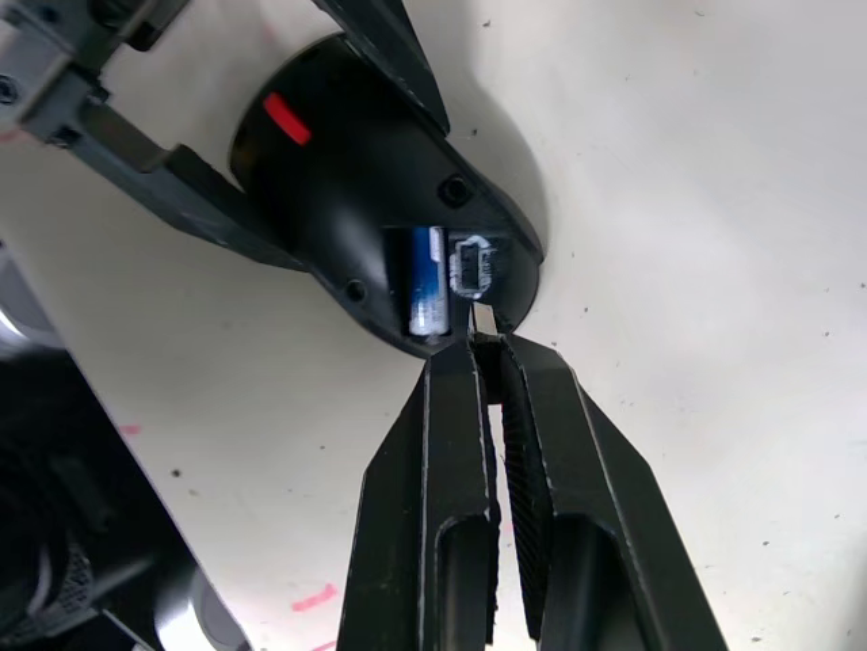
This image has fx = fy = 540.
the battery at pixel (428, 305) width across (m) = 0.010
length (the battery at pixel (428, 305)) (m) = 0.032
